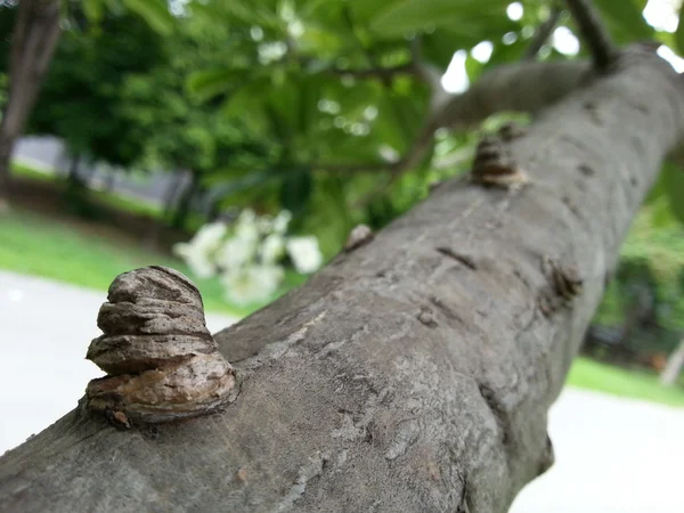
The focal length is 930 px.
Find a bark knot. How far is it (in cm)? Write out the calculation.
Location: (156, 352)
Endpoints: (143, 268), (167, 421)
Apparent size = sqrt((167 - 143)**2 + (421 - 268)**2) = 155 px
Physical size ~ 2.8 cm
Depth = focal length * physical size / apparent size = 930 * 2.8 / 155 = 16.8 cm
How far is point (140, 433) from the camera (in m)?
0.167
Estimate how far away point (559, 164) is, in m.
0.229
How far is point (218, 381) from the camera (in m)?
0.170
